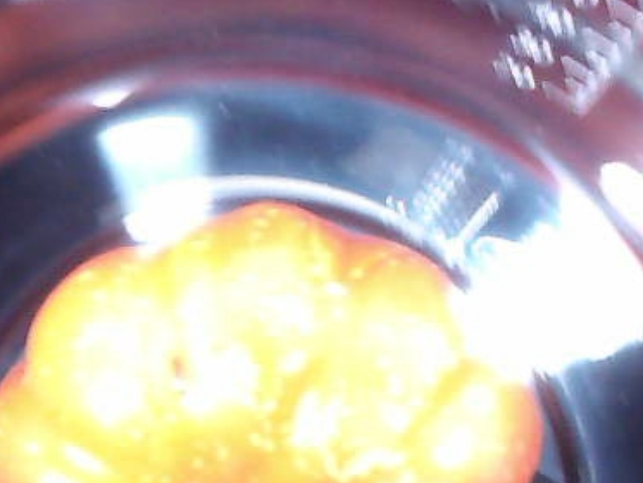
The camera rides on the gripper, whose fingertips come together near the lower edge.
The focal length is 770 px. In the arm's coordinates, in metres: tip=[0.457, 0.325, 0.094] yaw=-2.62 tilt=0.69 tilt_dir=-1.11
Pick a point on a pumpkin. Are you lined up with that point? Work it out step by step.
Pumpkin: at (257, 480)
Going straight down, the gripper lands at: (244, 470)
Gap right in the picture ≈ 0.000 m
Gap up in the picture ≈ -0.007 m
Picture right, in the arm's axes = (cos(yaw), sin(yaw)) = (cos(-2.62), sin(-2.62)) = (-0.867, -0.498)
Picture up, in the arm's axes = (-sin(yaw), cos(yaw)) = (0.498, -0.867)
Move = gap right × picture right + gap up × picture up = 0.000 × (-0.867, -0.498) + (-0.007) × (0.498, -0.867) = (-0.003, 0.006) m
Target = tip + move = (0.457, 0.325) + (-0.003, 0.006) = (0.454, 0.331) m
Distance to move = √((-0.003)² + 0.006²) = 0.007 m
Lined up (within 0.02 m)? 0.007 < 0.02, so yes
